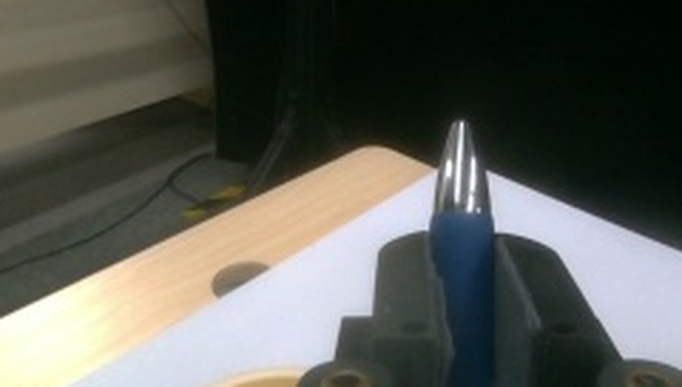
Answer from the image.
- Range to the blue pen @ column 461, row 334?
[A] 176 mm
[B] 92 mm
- [B]
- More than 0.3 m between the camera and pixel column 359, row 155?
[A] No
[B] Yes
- [B]
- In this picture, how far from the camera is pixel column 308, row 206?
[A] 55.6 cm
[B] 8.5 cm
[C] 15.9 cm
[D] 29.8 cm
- [A]
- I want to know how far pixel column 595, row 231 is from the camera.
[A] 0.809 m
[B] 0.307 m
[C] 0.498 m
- [C]
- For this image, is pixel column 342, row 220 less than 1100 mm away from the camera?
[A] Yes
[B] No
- [A]
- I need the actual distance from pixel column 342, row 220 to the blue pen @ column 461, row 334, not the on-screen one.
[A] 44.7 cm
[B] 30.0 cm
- [A]
